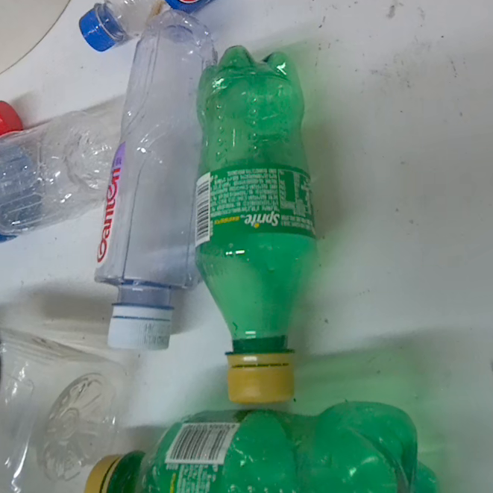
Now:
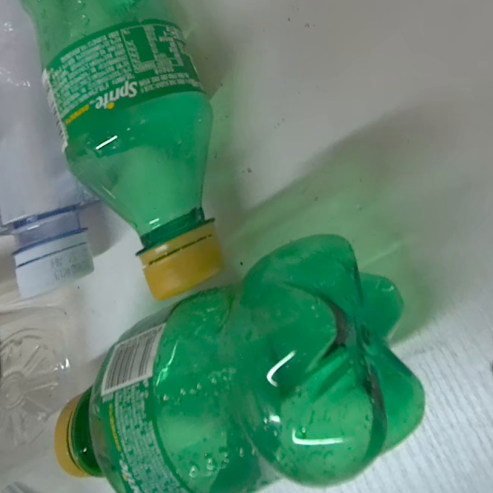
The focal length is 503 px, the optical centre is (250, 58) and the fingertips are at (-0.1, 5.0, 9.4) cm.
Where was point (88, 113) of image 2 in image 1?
[235, 223]
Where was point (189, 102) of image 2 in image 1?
[302, 244]
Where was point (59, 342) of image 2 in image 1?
[111, 398]
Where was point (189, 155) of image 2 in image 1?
[280, 285]
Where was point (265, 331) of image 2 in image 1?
[340, 467]
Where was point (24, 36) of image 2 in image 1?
[184, 133]
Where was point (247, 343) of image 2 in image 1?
[324, 471]
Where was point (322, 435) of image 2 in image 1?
out of view
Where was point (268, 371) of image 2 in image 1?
out of view
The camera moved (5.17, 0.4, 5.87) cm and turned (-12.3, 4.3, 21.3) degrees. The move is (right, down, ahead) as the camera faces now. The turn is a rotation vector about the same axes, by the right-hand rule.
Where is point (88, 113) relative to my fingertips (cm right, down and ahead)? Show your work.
In image 1: (235, 223)
Lens distortion: small
Corrected for the turn = (235, 223) rotated by (12.3, -4.3, -21.3) degrees = (238, 113)
Shift in x = 238 - 88 = 150 px
Pixels from centre = 238 - 250 = -12 px
Depth = (focal length × move right - pixels from centre × move ahead) / shift = (503 × 5.17 - (-12) × 5.87) / 150 = (2600.51 - (-70.44)) / 150 = 2670.95 / 150 = 17.8 cm
Right of the camera ≈ -5.8 cm
Down from the camera ≈ 1.8 cm
Offset = (right, down, depth) - fingertips = (-5.8, 1.8, 17.8) - (-0.1, 5.0, 9.4) = (-5.7, -3.2, 8.4) cm
Between the fingers? no
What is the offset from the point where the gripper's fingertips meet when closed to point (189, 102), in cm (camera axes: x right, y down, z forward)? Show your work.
In image 1: (302, 244)
Lens distortion: small
Corrected for the turn = (302, 244) rotated by (12.3, -4.3, -21.3) degrees = (304, 107)
Shift in x = 304 - 189 = 115 px
Pixels from centre = 304 - 250 = 54 px
Depth = (focal length × move right - pixels from centre × move ahead) / shift = (503 × 5.17 - 54 × 5.87) / 115 = (2600.51 - 316.98) / 115 = 2283.53 / 115 = 19.9 cm
Right of the camera = (x - centre x) × depth / focal length = (189 - 250) × 19.9 / 503 = -2.4 cm
Down from the camera = (y - centre y) × depth / focal length = (102 - 58) × 19.9 / 503 = 1.7 cm
Offset = (right, down, depth) - fingertips = (-2.4, 1.7, 19.9) - (-0.1, 5.0, 9.4) = (-2.3, -3.3, 10.5) cm
Between the fingers? no
